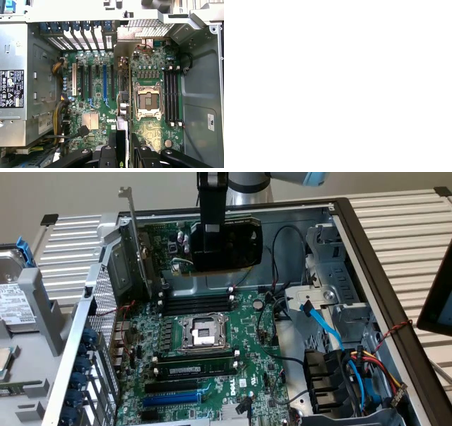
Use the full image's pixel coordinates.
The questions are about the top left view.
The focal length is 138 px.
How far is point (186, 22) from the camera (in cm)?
24.4
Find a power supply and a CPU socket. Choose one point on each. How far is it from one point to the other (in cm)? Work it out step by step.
Power supply: pixel (14, 87), depth ~ 22.9 cm
CPU socket: pixel (147, 101), depth ~ 37.1 cm
Offset in the image plane ~ 26.4 cm
Depth offset = 37.1 - 22.9 = 14.2 cm
Distance = sqrt(offset in the image plane**2 + depth offset**2) = sqrt(26.4**2 + 14.2**2) = 30.0 cm
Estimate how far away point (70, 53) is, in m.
0.383
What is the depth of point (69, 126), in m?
0.372
